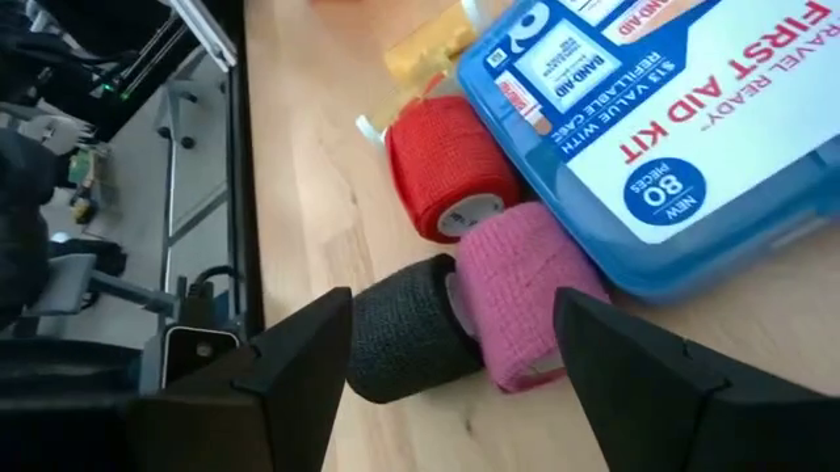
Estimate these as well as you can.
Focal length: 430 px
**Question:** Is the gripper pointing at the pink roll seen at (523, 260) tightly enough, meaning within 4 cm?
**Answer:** Yep

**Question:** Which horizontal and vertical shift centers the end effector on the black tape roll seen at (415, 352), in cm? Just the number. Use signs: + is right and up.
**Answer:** [-1.2, -4.0]

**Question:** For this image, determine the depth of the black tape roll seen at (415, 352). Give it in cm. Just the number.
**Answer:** 15.8

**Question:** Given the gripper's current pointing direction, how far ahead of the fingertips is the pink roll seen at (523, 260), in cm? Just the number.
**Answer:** 3.4

